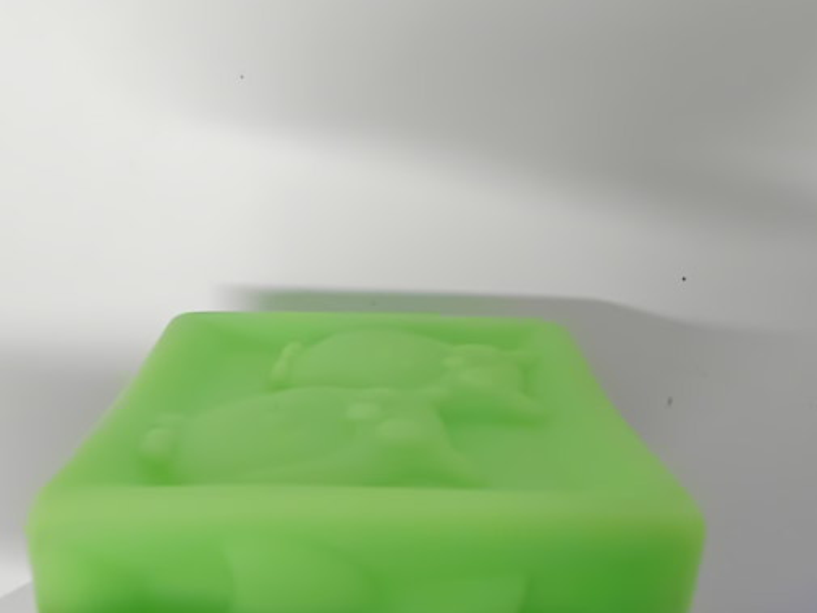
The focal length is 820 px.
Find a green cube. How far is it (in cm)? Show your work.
Position in the image: (324, 508)
Endpoints: (34, 510), (696, 510)
Size in the image = 696 - 34 = 662 px
Physical size ≈ 5.6 cm
Distance from the camera = focal length * physical size / size in the image = 820 * 5.6 / 662 = 6.9 cm
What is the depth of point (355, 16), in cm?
11.2
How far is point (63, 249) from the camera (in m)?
0.122
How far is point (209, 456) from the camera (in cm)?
7.4
